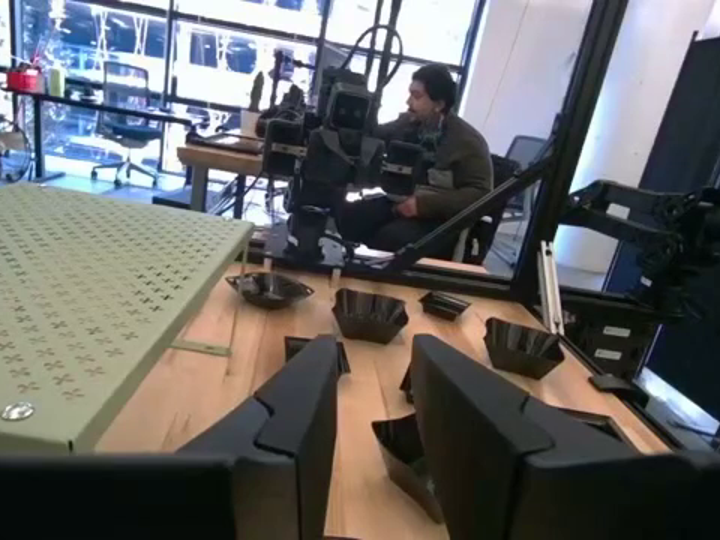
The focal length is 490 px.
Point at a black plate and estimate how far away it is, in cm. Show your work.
Position in the image: (272, 291)
Endpoints: (237, 291), (312, 291)
Apparent size = 312 - 237 = 75 px
True size ≈ 9.4 cm
Distance = focal length * true size / apparent size = 490 * 9.4 / 75 = 61.4 cm
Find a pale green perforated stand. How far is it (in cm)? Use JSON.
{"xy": [32, 285], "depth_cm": 24.7}
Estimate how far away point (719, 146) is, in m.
2.362
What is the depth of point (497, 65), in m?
3.835
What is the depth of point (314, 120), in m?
0.623
